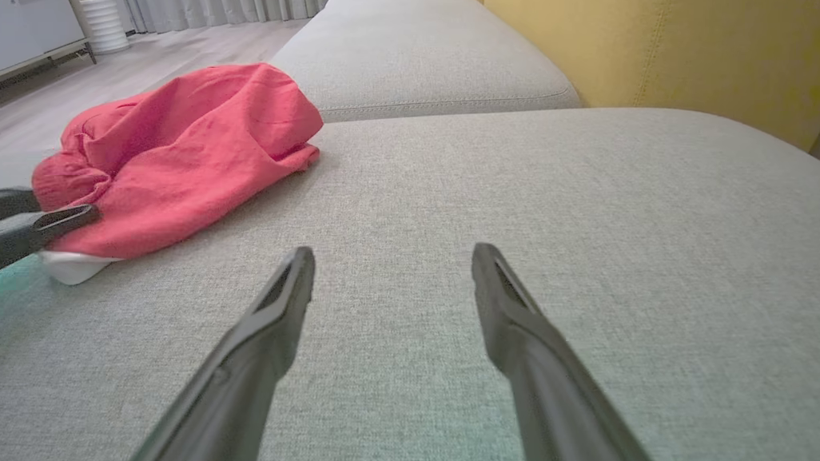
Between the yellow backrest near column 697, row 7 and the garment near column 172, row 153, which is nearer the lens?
The garment.
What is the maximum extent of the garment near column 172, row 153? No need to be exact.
19 centimetres.
